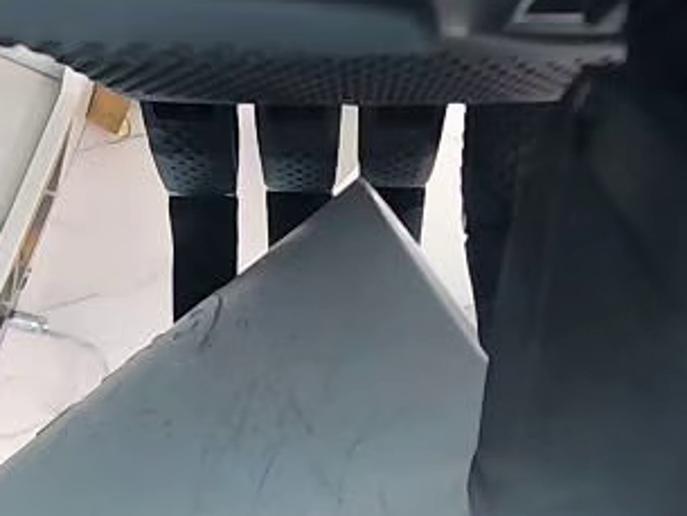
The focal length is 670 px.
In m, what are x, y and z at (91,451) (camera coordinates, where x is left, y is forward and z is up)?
(0.037, 0.097, -0.028)

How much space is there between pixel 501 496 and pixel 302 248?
0.153 feet

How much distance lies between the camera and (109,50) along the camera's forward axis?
0.061m

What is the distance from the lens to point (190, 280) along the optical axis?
147 mm

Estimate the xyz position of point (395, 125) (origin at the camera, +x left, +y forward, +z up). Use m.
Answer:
(-0.010, 0.131, 0.026)

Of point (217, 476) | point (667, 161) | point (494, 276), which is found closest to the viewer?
point (667, 161)

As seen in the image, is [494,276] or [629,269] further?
[494,276]

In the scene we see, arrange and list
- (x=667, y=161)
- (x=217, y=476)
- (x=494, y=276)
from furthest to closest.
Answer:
(x=494, y=276) → (x=217, y=476) → (x=667, y=161)

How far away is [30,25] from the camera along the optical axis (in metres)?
0.057

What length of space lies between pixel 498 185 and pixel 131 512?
0.244ft

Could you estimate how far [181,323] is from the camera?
102mm

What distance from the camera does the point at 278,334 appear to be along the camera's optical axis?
0.296ft

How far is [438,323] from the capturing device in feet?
0.270

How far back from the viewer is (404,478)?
7.9 centimetres

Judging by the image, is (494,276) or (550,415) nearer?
(550,415)

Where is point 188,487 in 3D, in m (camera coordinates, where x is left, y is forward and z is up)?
(0.021, 0.088, -0.031)

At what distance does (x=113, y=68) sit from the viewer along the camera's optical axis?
6.9cm

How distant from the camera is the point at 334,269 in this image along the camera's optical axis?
9.1cm

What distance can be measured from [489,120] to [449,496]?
2.34 inches

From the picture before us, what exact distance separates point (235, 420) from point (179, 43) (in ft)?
0.163

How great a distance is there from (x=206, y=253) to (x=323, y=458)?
0.242 ft
